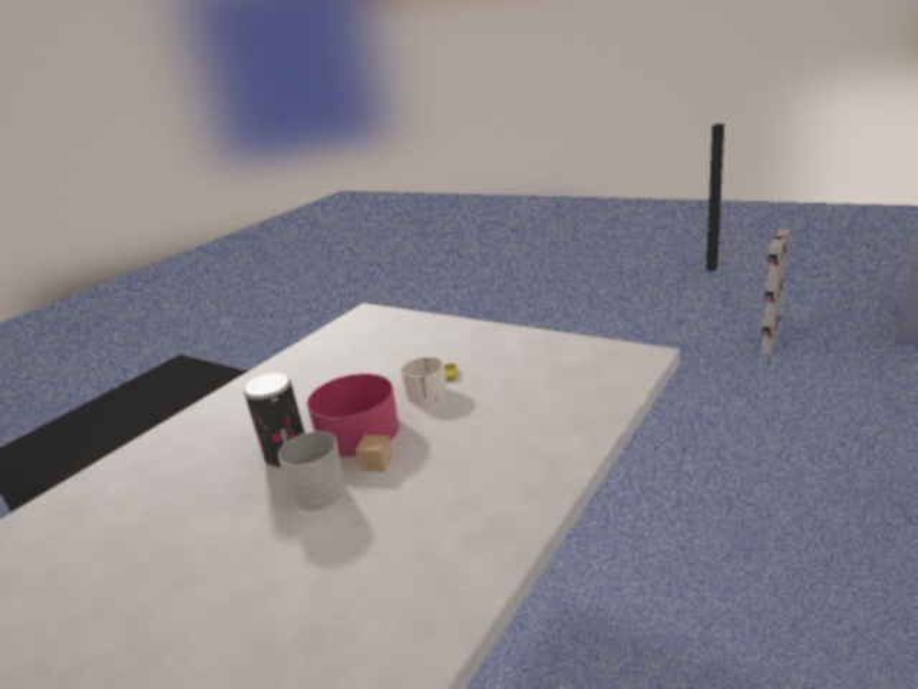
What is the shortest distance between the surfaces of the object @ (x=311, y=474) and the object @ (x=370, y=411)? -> 4.4 centimeters
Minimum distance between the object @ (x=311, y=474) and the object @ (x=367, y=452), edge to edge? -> 2.8 centimeters
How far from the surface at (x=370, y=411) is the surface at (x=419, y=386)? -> 12.7 centimeters
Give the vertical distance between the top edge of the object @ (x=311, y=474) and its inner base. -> 7.1 centimeters
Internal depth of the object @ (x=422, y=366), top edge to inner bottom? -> 5.0 centimeters
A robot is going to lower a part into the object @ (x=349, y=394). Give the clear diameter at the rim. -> 12.6 centimeters
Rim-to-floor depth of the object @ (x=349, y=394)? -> 6.3 centimeters
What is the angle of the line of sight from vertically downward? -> 64 deg
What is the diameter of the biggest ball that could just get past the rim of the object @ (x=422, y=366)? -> 6.6 centimeters
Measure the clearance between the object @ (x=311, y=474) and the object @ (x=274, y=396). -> 5.0 centimeters
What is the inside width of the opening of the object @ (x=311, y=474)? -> 7.2 centimeters
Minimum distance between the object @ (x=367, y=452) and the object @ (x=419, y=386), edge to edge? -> 13.5 centimeters
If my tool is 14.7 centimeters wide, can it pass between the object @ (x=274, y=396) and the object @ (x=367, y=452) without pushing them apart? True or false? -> false
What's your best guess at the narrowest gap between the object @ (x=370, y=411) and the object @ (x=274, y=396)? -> 1.2 centimeters
